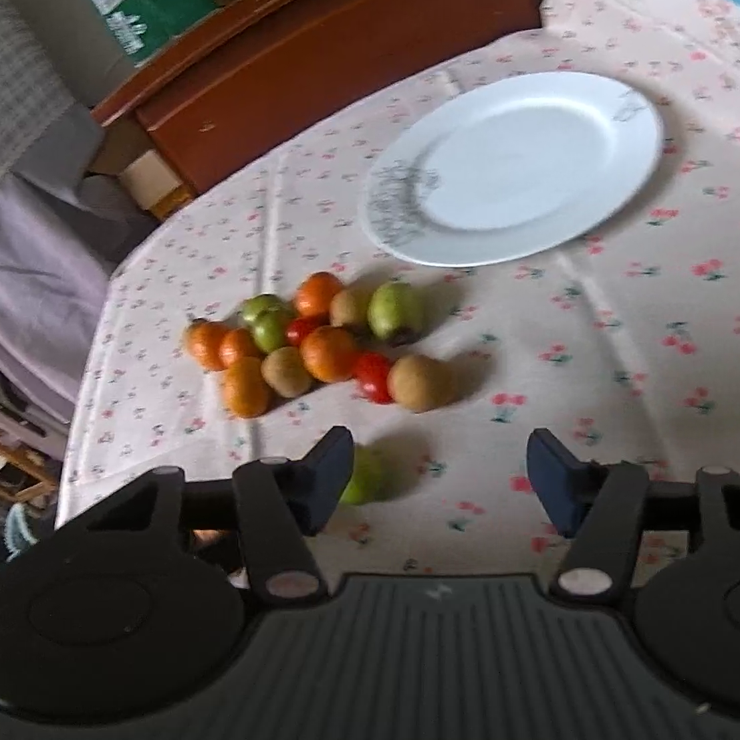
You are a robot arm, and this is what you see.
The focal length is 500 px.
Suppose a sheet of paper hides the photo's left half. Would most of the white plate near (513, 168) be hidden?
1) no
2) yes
1
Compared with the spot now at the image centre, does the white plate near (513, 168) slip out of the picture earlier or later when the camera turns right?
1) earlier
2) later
2
